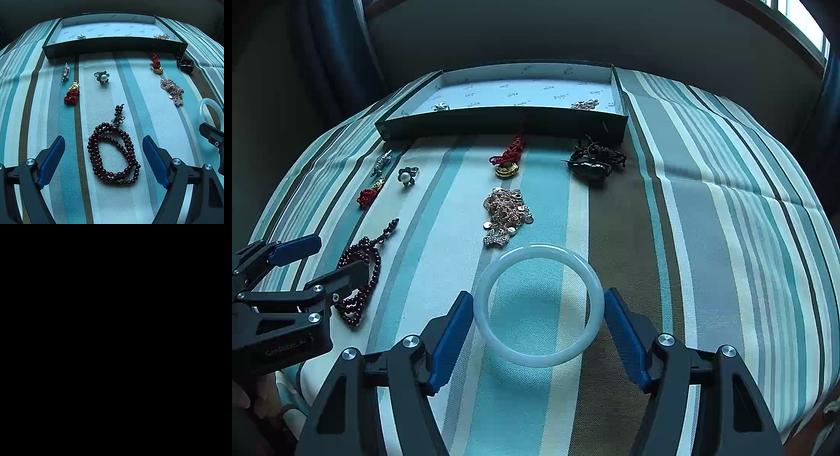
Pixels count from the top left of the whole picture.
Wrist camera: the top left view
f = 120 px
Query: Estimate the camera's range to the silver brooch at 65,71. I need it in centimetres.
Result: 18.4 cm
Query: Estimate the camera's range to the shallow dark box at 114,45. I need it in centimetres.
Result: 21.6 cm
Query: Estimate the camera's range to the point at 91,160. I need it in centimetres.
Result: 12.7 cm
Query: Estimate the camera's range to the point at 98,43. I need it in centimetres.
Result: 20.7 cm
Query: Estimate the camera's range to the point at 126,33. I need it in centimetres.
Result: 27.5 cm
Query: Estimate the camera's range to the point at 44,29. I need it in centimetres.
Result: 35.0 cm
